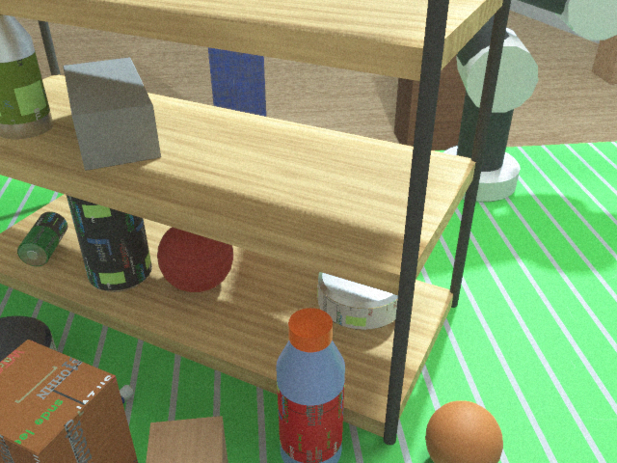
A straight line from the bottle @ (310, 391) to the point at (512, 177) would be 0.492 m long.
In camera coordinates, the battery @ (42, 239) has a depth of 0.648 m.
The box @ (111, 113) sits 0.504 m from the camera.
